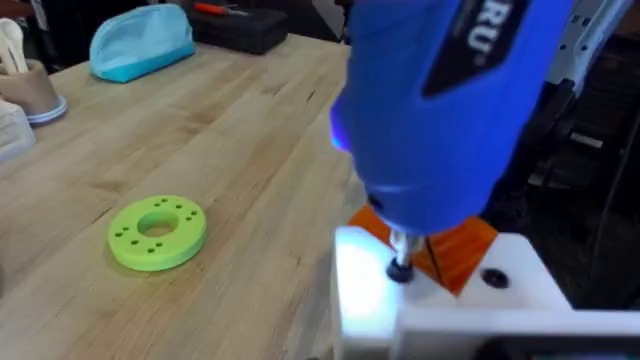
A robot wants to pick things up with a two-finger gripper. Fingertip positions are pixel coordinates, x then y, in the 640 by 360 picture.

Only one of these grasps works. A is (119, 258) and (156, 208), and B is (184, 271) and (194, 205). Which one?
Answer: B

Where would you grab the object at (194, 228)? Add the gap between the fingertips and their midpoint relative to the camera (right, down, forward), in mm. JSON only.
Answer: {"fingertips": [[122, 288], [162, 231]], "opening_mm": 70, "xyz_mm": [-159, 68, 336]}

